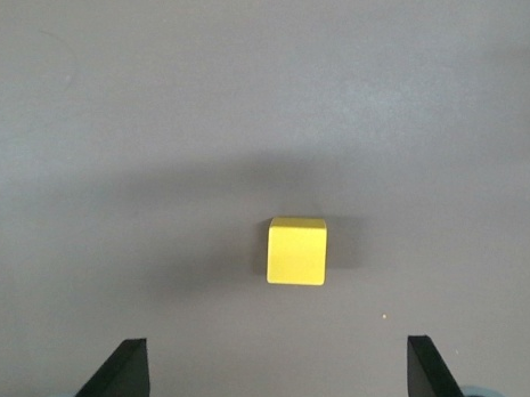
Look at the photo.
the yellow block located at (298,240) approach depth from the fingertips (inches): 8.3
